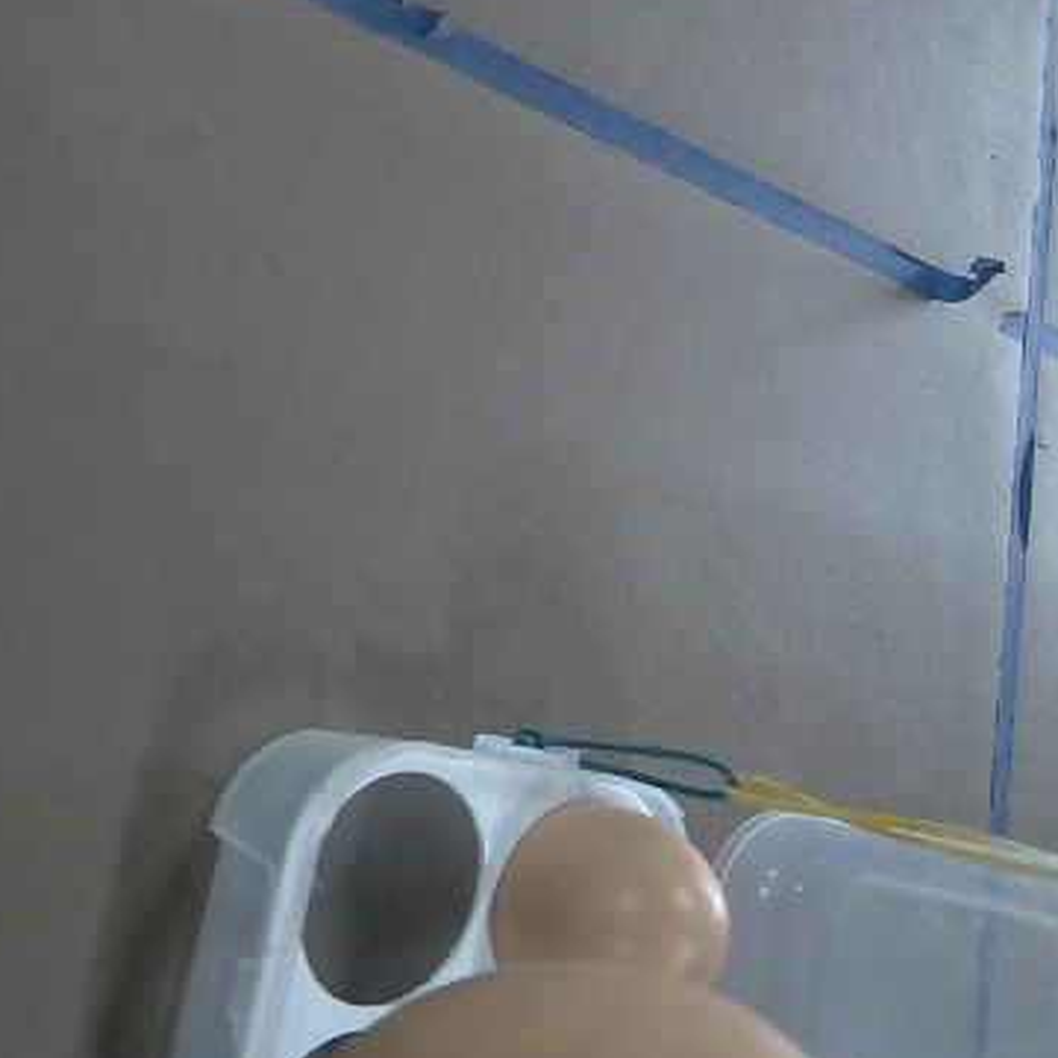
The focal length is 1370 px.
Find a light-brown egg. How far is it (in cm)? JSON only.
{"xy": [601, 883], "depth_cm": 26.3}
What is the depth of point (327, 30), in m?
0.290
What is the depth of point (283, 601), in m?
0.277
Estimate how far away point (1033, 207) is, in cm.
47.6
